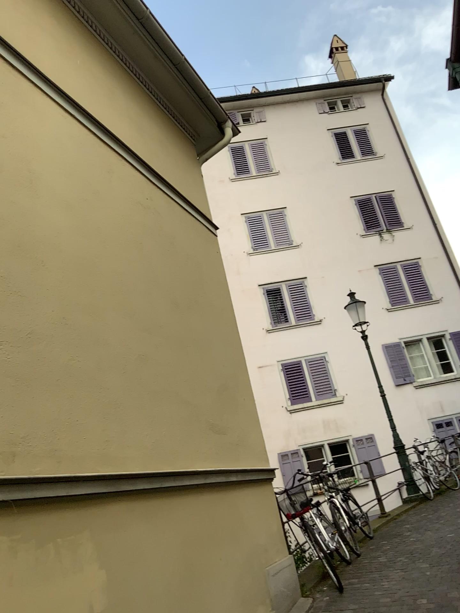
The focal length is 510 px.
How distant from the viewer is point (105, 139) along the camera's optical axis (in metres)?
4.49

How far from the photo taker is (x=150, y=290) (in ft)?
14.1

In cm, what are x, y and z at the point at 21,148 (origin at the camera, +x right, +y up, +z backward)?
(-137, 102, -334)

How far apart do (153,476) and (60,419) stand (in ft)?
2.73

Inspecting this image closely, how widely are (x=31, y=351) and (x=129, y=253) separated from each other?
155cm

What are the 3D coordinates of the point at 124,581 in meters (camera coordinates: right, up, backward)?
(-0.58, -1.52, -2.82)

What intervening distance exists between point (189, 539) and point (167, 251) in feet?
8.38

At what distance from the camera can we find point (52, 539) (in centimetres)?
247

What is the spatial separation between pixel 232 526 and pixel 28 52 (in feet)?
13.1

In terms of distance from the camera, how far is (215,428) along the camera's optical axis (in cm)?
455

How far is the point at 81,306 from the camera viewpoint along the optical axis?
11.0 feet

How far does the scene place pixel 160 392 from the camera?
3.87 m

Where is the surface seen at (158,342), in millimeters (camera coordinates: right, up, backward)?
(-581, -300, -4090)

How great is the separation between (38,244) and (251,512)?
300 centimetres

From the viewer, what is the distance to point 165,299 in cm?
447

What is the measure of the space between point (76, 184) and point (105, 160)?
658 mm

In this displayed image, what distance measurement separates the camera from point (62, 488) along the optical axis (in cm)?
259

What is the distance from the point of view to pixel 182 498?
3627 millimetres
